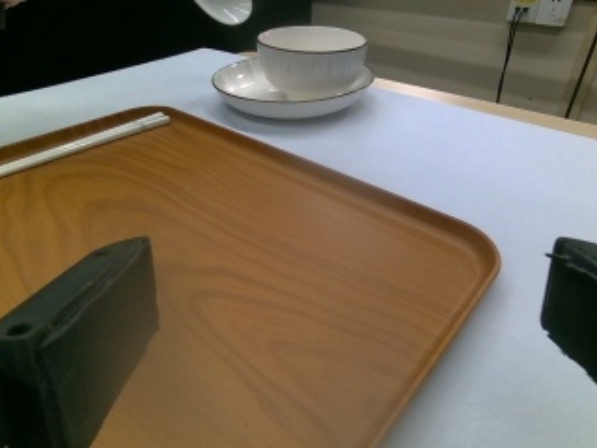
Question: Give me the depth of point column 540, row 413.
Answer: Approximately 6.6 inches.

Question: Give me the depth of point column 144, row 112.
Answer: Approximately 16.7 inches.

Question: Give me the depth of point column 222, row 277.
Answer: Approximately 9.2 inches.

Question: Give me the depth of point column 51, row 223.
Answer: Approximately 11.1 inches.

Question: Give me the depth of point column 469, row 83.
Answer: Approximately 61.7 inches.

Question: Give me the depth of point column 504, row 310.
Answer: Approximately 8.4 inches.

